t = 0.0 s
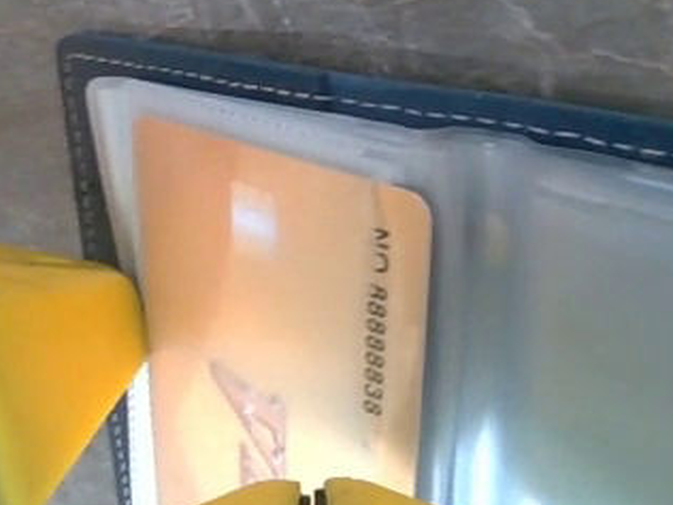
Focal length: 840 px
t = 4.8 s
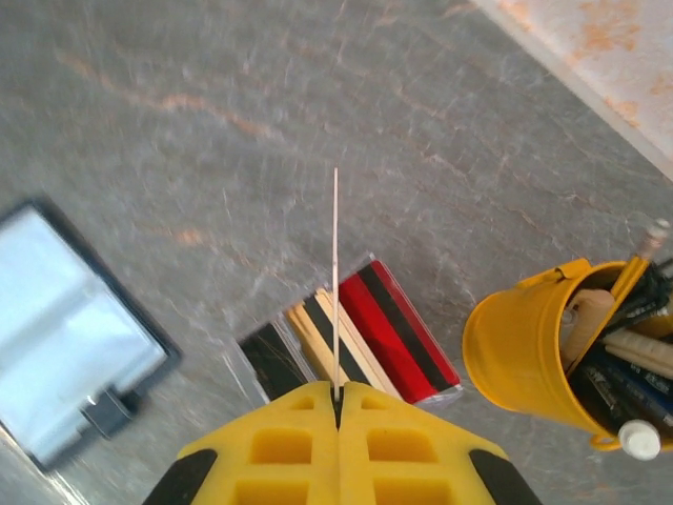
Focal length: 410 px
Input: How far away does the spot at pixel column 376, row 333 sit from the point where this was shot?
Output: 0.259 m.
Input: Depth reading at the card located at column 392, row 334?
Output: 0.253 m.
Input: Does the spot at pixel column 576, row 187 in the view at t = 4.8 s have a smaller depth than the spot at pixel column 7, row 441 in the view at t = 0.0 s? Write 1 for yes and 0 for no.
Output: 0
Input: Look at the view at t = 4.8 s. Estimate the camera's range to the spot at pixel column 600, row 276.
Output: 0.224 m.
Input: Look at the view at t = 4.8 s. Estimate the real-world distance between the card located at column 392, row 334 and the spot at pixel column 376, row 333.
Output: 0.011 m.
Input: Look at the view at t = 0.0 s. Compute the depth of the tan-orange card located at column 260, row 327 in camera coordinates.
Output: 0.117 m.
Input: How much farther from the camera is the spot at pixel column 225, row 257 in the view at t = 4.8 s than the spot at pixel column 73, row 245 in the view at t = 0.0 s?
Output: 0.150 m.
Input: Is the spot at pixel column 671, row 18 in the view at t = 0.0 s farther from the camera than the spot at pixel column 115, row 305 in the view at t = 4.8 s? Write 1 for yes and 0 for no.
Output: 0
